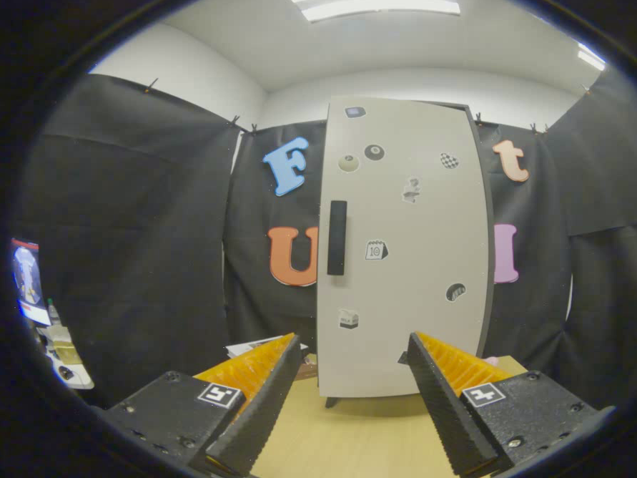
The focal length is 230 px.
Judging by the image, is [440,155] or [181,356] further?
[181,356]

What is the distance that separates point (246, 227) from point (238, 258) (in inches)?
7.46

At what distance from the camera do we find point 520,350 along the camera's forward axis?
67.1 centimetres

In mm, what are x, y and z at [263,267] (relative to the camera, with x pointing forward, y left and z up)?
(1154, 280, -159)

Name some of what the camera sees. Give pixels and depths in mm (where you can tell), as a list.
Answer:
- wooden table (357, 436)
- cluttered shelf (60, 350)
- dark vertical handle (337, 238)
- tall pale shoe cabinet (403, 251): 312 mm

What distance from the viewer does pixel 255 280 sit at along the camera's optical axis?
1143 millimetres

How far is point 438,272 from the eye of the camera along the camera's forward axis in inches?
11.95

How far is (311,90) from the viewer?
1.56 m

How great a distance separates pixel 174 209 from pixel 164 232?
12.4 cm

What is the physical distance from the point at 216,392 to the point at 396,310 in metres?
0.28

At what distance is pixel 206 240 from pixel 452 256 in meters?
1.07

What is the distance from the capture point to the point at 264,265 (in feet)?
3.80

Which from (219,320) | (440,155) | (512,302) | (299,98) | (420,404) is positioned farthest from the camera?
(299,98)

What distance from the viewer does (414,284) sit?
1.000 ft

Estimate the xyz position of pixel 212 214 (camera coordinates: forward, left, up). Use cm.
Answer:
(111.0, 54.4, 14.9)

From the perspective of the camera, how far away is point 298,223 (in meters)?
1.13

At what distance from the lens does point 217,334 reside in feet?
3.45

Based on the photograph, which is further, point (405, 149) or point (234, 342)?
point (234, 342)
